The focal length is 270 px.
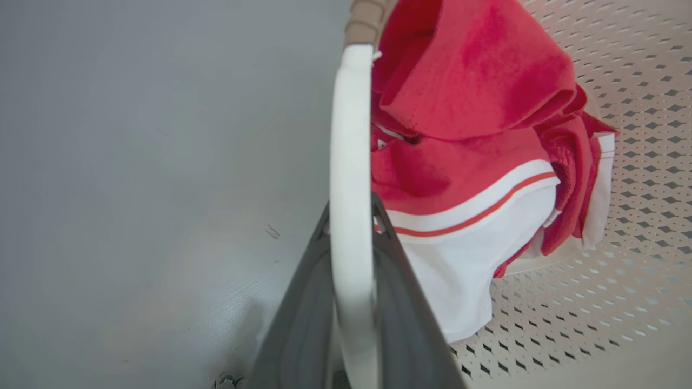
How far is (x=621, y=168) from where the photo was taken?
0.723 ft

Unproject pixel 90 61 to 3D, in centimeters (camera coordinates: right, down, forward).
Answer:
(-32.8, -16.0, 32.0)

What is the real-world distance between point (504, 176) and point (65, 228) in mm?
473

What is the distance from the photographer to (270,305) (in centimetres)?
35.7

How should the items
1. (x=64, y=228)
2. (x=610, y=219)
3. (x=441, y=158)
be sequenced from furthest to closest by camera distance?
(x=64, y=228)
(x=610, y=219)
(x=441, y=158)

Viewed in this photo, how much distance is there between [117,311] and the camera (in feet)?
1.061

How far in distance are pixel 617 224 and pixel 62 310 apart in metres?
0.620

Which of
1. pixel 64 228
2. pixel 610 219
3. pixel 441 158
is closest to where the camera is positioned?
pixel 441 158

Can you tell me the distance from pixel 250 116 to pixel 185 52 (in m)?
0.118

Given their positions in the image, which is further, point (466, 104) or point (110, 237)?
point (110, 237)

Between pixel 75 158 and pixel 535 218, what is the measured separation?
48.3cm

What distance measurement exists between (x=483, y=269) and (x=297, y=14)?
1.323 ft

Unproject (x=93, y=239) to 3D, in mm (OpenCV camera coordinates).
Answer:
(-319, 68, 321)

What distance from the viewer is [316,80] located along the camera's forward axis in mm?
379

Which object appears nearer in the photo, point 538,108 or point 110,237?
point 538,108

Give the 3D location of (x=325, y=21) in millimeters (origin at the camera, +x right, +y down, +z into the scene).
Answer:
(-29, -240, 383)

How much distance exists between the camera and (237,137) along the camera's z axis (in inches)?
14.27

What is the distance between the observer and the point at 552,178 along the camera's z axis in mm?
144

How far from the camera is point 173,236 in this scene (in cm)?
34.1

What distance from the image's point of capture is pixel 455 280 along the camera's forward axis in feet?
0.419

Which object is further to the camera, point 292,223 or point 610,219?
point 292,223

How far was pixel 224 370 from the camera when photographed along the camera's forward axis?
1.135 feet

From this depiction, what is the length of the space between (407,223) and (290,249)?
0.274 m
